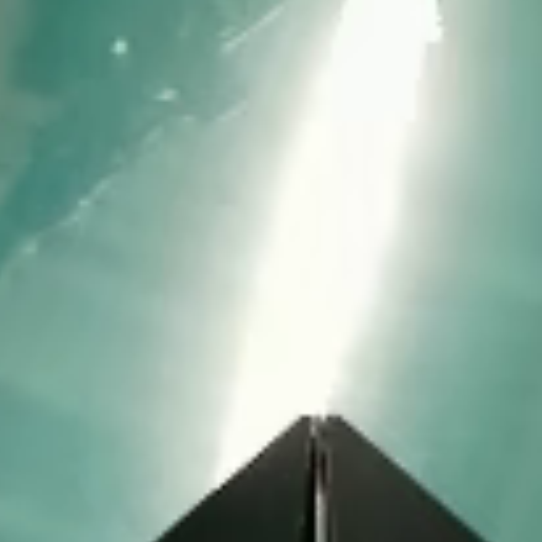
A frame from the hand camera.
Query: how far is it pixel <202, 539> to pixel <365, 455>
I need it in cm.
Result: 3.6 centimeters.
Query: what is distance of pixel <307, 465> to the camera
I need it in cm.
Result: 14.7 centimeters.
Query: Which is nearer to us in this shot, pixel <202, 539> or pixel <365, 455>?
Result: Pixel <202, 539>.
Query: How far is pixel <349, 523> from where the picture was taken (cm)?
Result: 13.2 centimeters.
